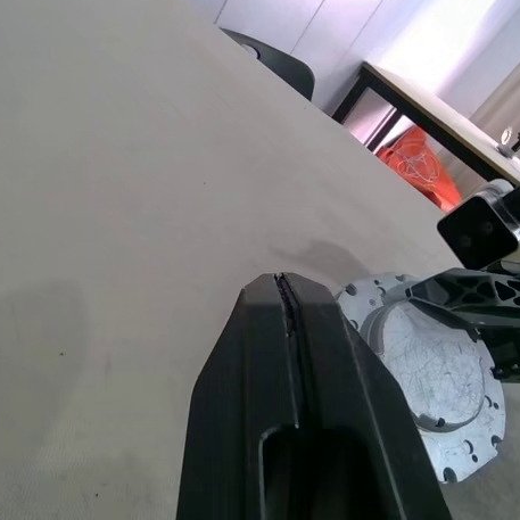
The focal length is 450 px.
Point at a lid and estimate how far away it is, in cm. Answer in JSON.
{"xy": [437, 376], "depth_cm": 18.6}
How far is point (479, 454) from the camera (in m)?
0.179
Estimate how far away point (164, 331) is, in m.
0.187
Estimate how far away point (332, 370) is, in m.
0.065
